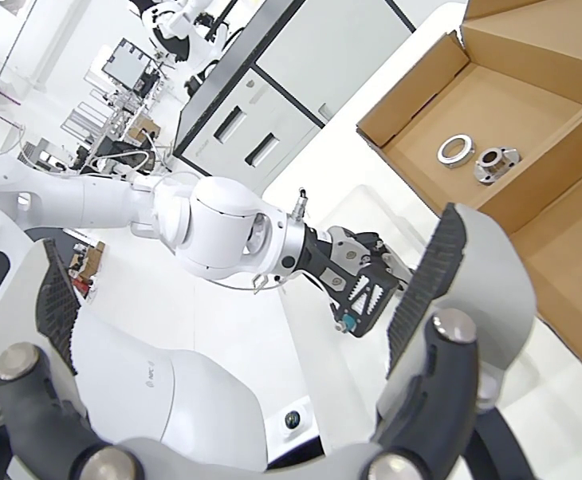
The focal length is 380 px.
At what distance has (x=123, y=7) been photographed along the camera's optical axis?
437.1 cm

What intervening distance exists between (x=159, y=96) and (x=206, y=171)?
3319 mm

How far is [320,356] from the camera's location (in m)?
0.543

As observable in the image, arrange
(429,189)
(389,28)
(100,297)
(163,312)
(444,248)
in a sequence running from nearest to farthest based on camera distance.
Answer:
(444,248), (429,189), (389,28), (163,312), (100,297)

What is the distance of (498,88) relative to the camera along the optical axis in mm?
574

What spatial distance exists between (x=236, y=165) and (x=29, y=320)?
3.460 feet

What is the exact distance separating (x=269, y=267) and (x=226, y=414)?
247mm

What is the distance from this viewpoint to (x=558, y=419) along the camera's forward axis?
13.54 inches

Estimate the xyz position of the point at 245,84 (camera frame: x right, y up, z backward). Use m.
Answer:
(-0.130, 0.409, -0.978)

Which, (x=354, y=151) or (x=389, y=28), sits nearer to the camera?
(x=354, y=151)

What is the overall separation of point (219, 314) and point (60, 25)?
4601 millimetres

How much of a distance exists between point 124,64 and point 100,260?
225.2 cm

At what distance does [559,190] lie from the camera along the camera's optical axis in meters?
0.427

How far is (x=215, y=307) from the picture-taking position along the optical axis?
7.744ft

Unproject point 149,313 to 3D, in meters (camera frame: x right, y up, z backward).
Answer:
(-1.157, -0.587, -2.998)

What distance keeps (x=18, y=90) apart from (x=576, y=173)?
21.211 ft

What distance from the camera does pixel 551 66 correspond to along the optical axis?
47.0cm

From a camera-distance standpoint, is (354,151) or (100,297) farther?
(100,297)

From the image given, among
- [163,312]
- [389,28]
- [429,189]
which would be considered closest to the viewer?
[429,189]

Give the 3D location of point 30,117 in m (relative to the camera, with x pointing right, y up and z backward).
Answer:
(-3.806, 1.767, -5.097)

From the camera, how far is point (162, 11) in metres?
1.640

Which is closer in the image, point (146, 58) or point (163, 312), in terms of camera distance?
point (163, 312)

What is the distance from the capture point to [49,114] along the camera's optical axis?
5108mm
